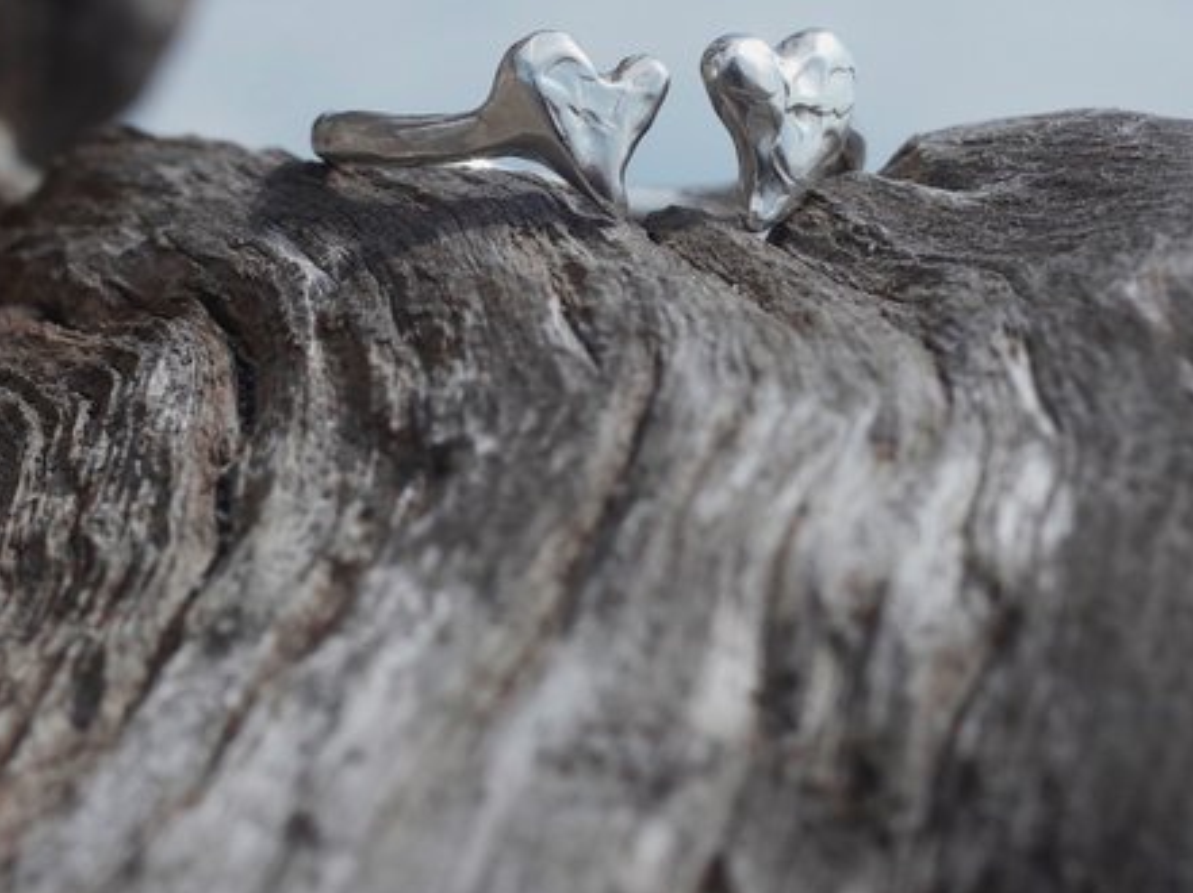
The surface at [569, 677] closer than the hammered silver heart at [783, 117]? yes
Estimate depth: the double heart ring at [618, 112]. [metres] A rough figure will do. Close to 0.13 metres.
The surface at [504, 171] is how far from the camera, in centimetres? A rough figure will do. 13 centimetres.
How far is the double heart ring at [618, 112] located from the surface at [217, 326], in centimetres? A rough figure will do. Looks like 2 centimetres.
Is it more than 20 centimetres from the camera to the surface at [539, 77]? no
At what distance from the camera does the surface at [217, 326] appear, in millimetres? Roughly 132 millimetres from the viewpoint.
